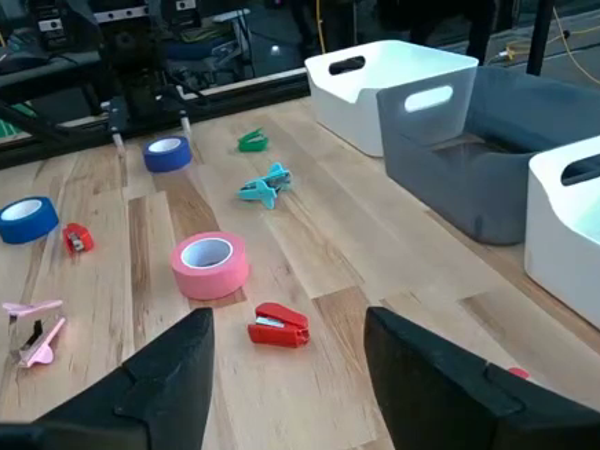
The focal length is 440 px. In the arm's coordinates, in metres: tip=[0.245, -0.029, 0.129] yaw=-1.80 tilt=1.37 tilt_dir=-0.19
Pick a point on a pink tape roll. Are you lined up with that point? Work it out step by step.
Pink tape roll: at (209, 260)
Going straight down, the gripper lands: below the image
Gap right in the image ≈ -0.069 m
Gap up in the image ≈ 0.223 m
Image right, in the arm's axes = (cos(yaw), sin(yaw)) = (cos(-1.80), sin(-1.80)) = (-0.227, -0.974)
Image up, in the arm's axes = (-sin(yaw), cos(yaw)) = (0.974, -0.227)
Move = gap right × image right + gap up × image up = -0.069 × (-0.227, -0.974) + 0.223 × (0.974, -0.227) = (0.233, 0.017) m
Goal = tip + move = (0.245, -0.029) + (0.233, 0.017) = (0.478, -0.012) m
Distance to move = √(0.233² + 0.017²) = 0.234 m
Lined up (within 0.02 m)? 0.234 ≥ 0.02, so no
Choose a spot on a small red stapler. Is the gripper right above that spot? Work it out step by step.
Small red stapler: at (280, 329)
Going straight down, the gripper lands: below the image
Gap right in the image ≈ -0.016 m
Gap up in the image ≈ 0.134 m
Image right, in the arm's axes = (cos(yaw), sin(yaw)) = (cos(-1.80), sin(-1.80)) = (-0.227, -0.974)
Image up, in the arm's axes = (-sin(yaw), cos(yaw)) = (0.974, -0.227)
Move = gap right × image right + gap up × image up = -0.016 × (-0.227, -0.974) + 0.134 × (0.974, -0.227) = (0.134, -0.015) m
Goal = tip + move = (0.245, -0.029) + (0.134, -0.015) = (0.379, -0.044) m
Distance to move = √(0.134² + (-0.015)²) = 0.135 m
Lined up (within 0.02 m)? 0.135 ≥ 0.02, so no
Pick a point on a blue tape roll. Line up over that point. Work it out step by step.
Blue tape roll: at (26, 219)
Going straight down, the gripper lands: below the image
Gap right in the image ≈ -0.273 m
Gap up in the image ≈ 0.326 m
Image right, in the arm's axes = (cos(yaw), sin(yaw)) = (cos(-1.80), sin(-1.80)) = (-0.227, -0.974)
Image up, in the arm's axes = (-sin(yaw), cos(yaw)) = (0.974, -0.227)
Move = gap right × image right + gap up × image up = -0.273 × (-0.227, -0.974) + 0.326 × (0.974, -0.227) = (0.379, 0.192) m
Goal = tip + move = (0.245, -0.029) + (0.379, 0.192) = (0.624, 0.163) m
Distance to move = √(0.379² + 0.192²) = 0.425 m
Lined up already (within 0.02 m)? 0.425 ≥ 0.02, so no
